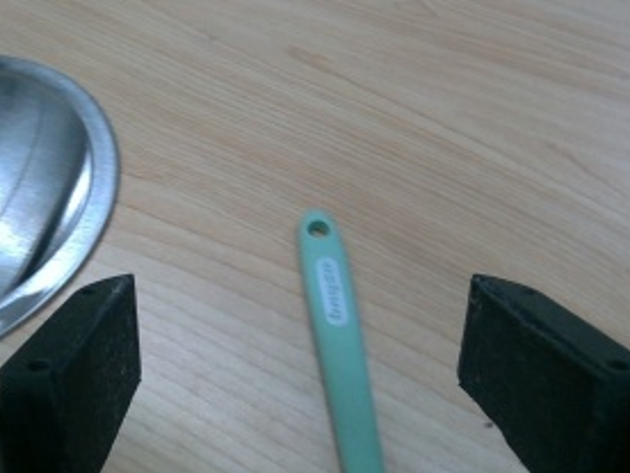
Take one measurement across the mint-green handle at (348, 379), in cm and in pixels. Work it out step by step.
Actual span ≈ 1.3 cm
Edges: (325, 384), (368, 376)
Span in the image = √((368 - 325)² + (384 - 376)²) = 44 px
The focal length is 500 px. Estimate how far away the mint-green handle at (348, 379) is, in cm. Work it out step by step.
Distance from the camera = focal length · actual span / span in the image = 500 · 1.3 / 44 = 14.8 cm
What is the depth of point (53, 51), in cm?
22.1
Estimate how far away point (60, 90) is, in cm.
20.1
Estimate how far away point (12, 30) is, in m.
0.228
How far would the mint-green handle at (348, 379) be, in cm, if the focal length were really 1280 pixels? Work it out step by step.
Distance from the camera = focal length · actual span / span in the image = 1280 · 1.3 / 44 = 37.8 cm
